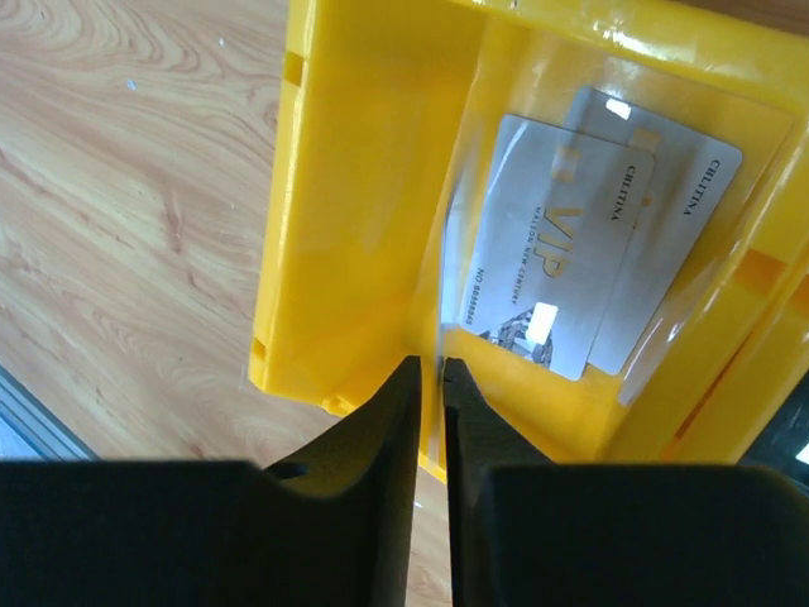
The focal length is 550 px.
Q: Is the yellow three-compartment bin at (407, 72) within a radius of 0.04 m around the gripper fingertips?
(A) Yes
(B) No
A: B
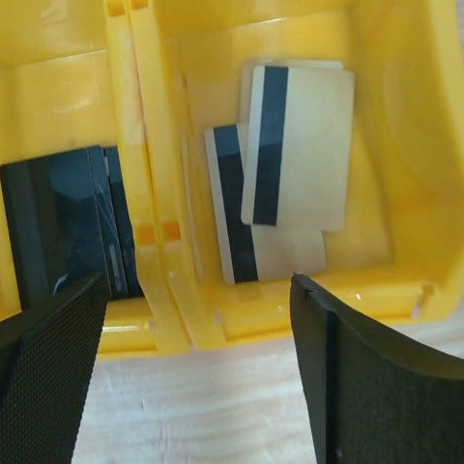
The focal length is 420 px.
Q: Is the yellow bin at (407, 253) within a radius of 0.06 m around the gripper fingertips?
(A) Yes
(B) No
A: B
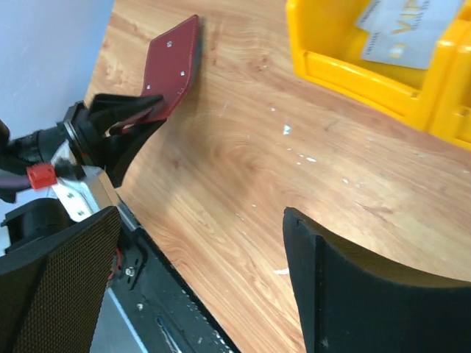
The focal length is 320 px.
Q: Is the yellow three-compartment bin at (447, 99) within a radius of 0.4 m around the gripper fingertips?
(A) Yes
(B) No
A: A
